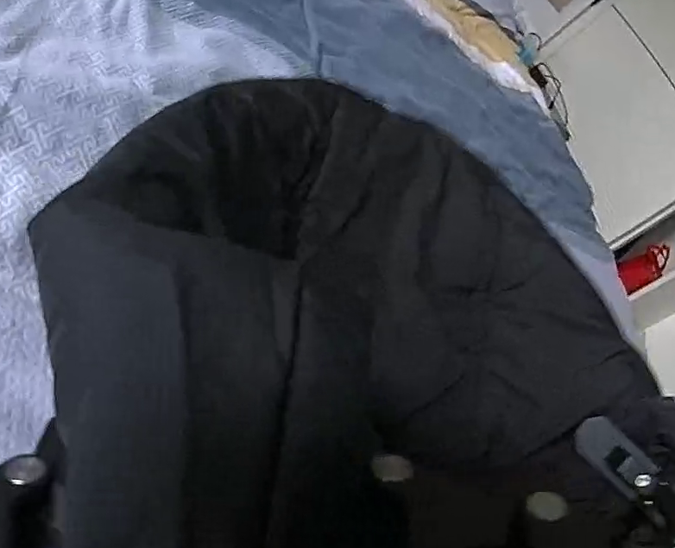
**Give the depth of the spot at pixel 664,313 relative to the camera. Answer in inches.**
Roughly 63.4 inches.

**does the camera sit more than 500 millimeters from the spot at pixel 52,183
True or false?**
false

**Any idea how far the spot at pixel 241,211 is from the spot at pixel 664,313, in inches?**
Best guess: 73.5 inches.

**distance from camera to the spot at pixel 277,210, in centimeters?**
It's roughly 21.3 centimeters from the lens.

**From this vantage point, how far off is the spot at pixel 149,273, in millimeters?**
The camera is 113 millimeters from the spot at pixel 149,273.

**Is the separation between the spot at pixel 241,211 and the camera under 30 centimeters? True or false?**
true

